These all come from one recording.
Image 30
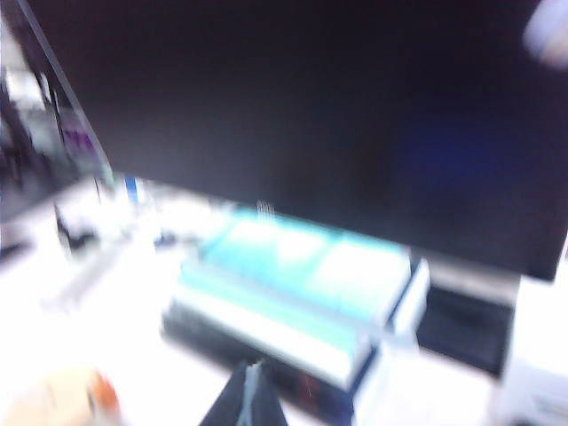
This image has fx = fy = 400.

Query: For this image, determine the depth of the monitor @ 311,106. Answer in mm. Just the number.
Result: 317
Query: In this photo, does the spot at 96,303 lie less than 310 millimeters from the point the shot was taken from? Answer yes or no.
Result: no
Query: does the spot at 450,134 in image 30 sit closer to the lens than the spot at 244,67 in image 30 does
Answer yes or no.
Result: yes
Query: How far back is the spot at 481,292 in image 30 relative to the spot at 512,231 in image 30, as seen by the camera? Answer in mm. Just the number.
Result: 232
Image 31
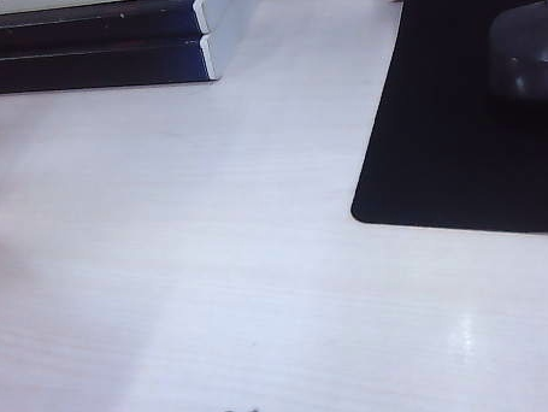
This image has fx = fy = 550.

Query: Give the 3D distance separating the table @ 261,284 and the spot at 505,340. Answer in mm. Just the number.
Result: 102
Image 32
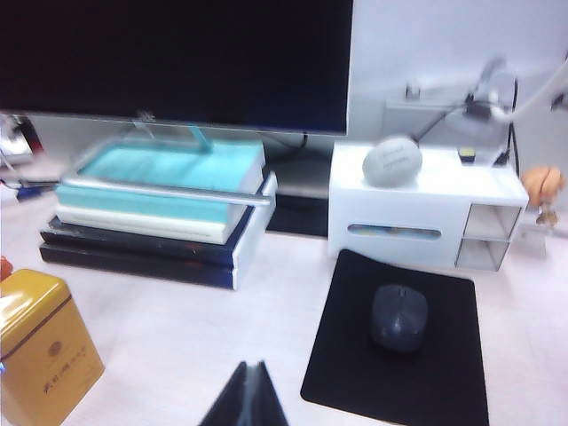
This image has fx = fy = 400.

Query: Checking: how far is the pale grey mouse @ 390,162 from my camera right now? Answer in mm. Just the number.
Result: 492
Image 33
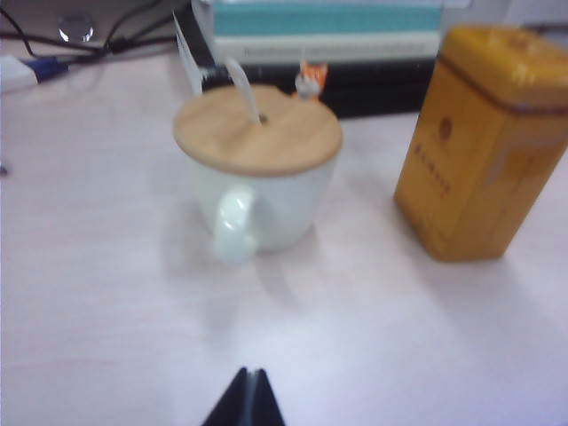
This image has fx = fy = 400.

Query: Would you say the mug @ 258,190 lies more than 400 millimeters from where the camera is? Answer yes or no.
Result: no
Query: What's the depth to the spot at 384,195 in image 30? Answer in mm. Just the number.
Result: 333
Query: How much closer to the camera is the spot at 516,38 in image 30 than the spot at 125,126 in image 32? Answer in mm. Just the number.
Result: 525
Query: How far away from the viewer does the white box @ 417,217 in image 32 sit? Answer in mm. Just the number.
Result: 514
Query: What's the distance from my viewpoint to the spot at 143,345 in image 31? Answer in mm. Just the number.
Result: 237
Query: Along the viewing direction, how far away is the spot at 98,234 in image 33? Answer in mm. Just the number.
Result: 279
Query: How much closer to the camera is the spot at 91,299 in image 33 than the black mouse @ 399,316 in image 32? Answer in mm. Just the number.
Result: 212
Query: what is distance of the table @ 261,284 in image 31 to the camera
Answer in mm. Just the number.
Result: 246
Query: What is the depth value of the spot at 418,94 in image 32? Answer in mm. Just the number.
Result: 667
